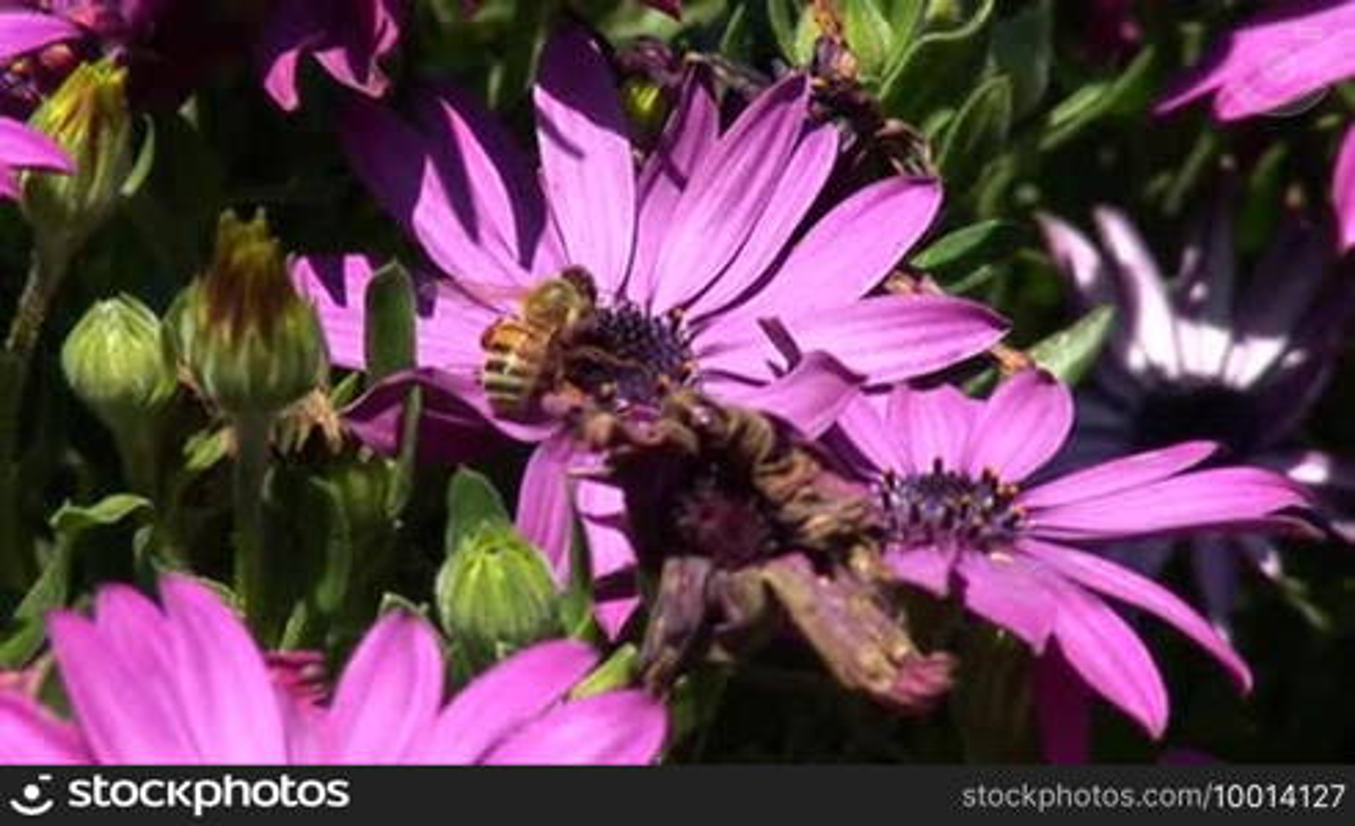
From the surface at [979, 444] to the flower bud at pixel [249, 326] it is 7.3cm.
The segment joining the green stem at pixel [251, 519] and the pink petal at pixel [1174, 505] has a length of 8.0cm.
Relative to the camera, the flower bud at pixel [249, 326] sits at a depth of 42.6cm.
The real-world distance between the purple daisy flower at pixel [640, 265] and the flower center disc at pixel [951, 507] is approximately 4.5cm.
